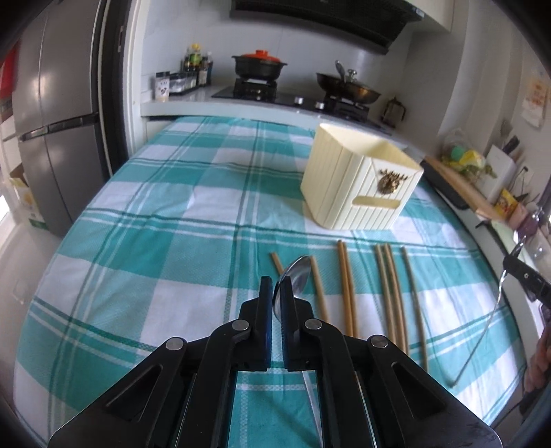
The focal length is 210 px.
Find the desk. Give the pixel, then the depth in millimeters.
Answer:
(138, 262), 208 millimeters

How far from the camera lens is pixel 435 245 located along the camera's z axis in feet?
1.105

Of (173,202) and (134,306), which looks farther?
(173,202)

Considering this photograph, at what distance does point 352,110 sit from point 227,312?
3.147ft

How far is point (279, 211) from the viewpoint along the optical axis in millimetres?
319

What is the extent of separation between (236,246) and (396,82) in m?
1.422

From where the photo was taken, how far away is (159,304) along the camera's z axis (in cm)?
18.0

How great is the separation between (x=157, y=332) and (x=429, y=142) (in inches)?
46.78

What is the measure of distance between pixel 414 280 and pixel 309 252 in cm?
16.8

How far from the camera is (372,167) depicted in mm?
238

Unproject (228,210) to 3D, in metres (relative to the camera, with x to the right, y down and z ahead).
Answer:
(-0.065, -0.026, 0.301)

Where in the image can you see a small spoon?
[299,272]

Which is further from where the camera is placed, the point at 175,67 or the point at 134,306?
the point at 175,67

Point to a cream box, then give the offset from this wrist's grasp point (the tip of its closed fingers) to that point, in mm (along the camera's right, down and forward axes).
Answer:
(358, 183), offset (108, -92, 122)

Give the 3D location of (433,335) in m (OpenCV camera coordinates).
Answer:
(0.211, 0.141, 0.195)

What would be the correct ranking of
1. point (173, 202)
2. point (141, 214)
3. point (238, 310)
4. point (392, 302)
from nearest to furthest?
1. point (238, 310)
2. point (392, 302)
3. point (141, 214)
4. point (173, 202)

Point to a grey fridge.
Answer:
(59, 138)

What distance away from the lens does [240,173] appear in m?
0.380

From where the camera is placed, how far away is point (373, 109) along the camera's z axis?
42.58 inches

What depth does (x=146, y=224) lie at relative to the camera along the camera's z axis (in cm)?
25.1

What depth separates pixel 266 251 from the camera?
25.8 centimetres
